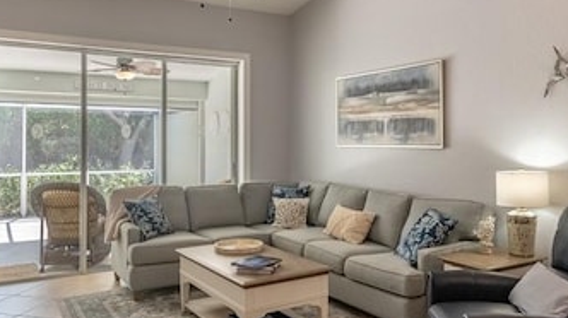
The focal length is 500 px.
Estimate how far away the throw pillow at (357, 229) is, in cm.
435.9
